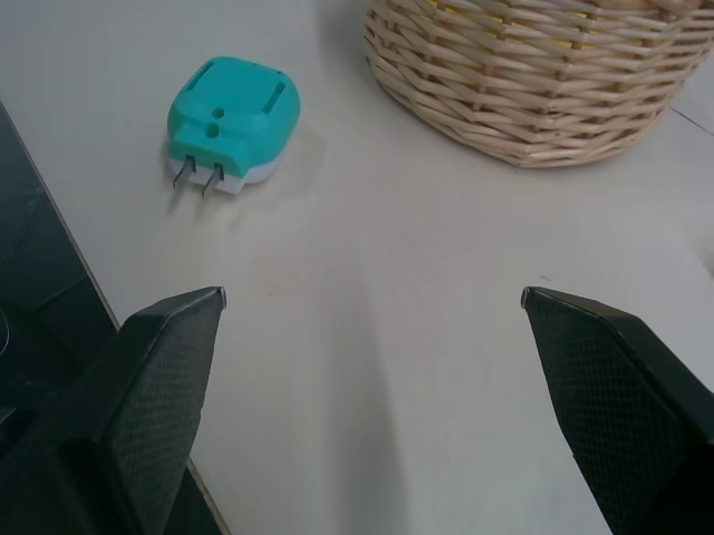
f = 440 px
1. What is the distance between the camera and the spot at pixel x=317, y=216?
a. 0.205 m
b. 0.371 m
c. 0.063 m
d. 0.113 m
a.
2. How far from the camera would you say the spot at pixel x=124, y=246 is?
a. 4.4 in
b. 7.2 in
b.
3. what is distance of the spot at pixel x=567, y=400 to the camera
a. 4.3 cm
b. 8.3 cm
b.
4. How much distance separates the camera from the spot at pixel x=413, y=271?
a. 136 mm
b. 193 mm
b.
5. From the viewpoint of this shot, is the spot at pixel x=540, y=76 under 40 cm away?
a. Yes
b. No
a.
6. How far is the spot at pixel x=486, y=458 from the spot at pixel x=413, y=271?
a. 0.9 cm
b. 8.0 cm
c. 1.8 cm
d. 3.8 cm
b.
